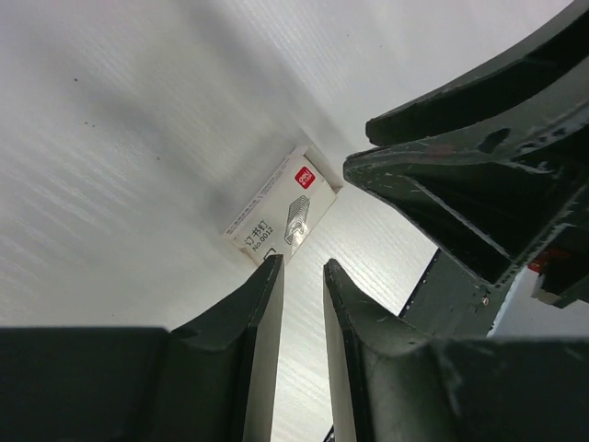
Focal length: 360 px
How far past the fingertips, in the pointing direction, is the small white box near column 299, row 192?
A) 19.1 cm
B) 4.0 cm
C) 8.7 cm
-> B
